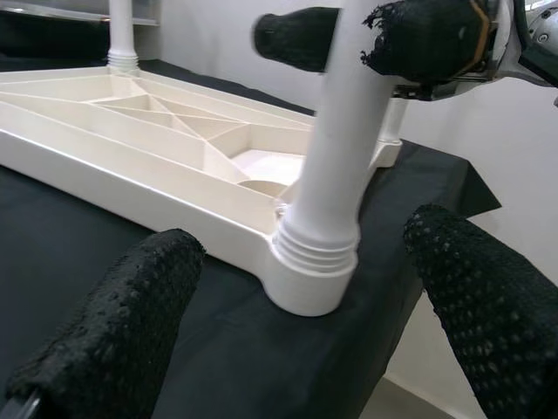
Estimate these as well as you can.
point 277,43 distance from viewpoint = 19 centimeters
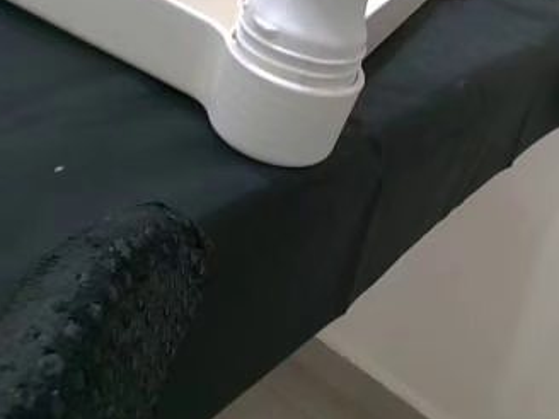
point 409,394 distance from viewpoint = 100 centimeters
